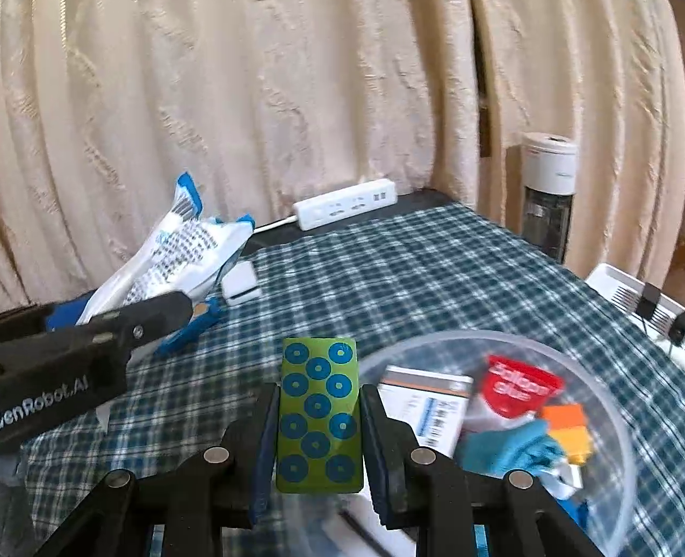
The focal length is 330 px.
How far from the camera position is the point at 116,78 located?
1.187 feet

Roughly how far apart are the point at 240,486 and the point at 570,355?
29.5cm

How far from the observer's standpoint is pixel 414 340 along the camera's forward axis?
0.256 m

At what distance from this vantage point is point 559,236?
0.592 metres

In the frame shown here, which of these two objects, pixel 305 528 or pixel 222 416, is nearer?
pixel 305 528

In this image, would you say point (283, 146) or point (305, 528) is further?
point (283, 146)

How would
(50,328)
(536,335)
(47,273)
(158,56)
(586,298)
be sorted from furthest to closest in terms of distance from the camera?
(47,273) > (158,56) > (586,298) > (536,335) > (50,328)

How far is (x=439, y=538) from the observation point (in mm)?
46

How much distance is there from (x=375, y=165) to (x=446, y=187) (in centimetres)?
14.5

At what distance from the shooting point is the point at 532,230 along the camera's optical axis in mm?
614

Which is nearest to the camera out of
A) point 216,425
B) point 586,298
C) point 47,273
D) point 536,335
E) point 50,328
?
point 50,328

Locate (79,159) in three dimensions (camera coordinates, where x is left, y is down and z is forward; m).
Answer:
(0.447, -0.221, 0.412)

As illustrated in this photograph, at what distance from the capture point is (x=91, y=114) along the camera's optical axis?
379 mm

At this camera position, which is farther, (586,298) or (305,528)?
(586,298)

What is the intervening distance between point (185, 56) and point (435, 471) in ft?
1.876

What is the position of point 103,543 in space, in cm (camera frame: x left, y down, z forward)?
(4.4, 4.9, 3.4)

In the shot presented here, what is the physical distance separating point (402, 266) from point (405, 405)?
232mm

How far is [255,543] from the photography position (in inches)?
6.24

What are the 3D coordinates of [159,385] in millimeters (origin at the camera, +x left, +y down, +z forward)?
(194, 111, 299)

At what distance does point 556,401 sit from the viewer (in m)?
0.191

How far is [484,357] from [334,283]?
0.212m

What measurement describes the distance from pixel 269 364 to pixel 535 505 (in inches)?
11.04

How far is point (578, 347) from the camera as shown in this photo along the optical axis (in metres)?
0.248
